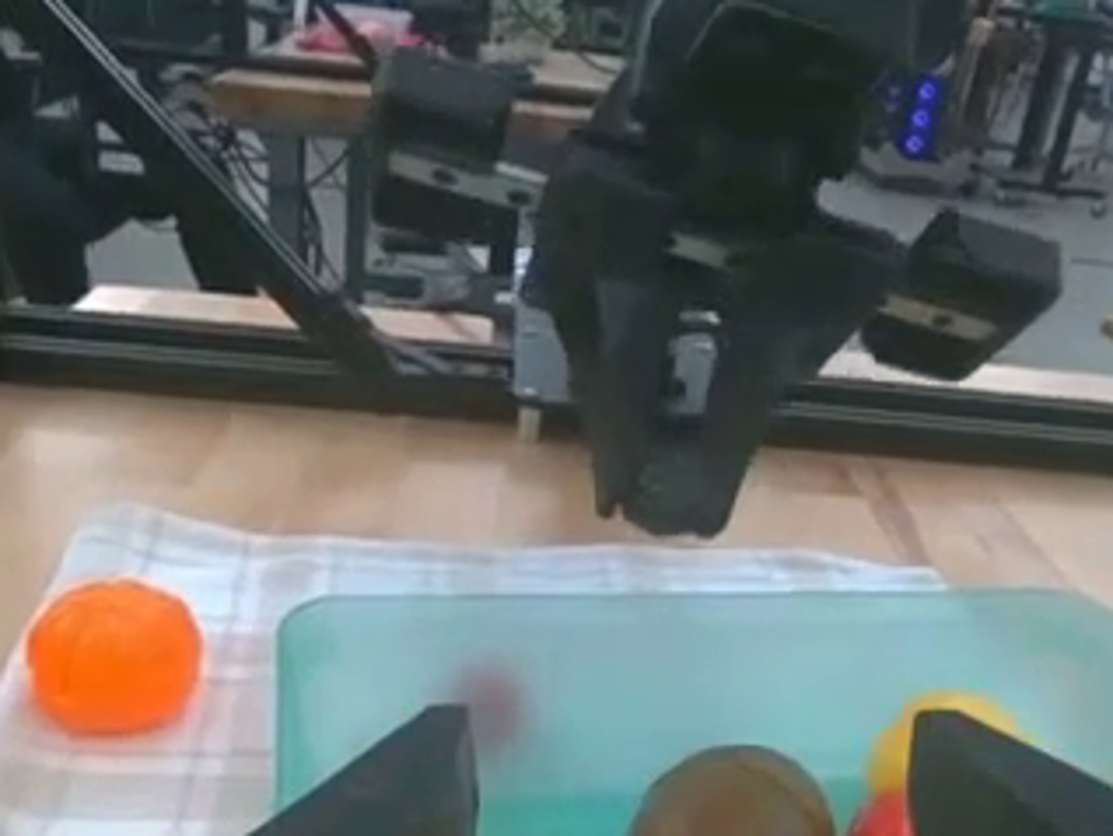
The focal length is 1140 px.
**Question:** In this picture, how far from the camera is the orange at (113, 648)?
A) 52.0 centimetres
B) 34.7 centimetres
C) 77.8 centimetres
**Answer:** B

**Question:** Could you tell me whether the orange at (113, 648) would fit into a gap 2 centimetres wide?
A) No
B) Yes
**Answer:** A

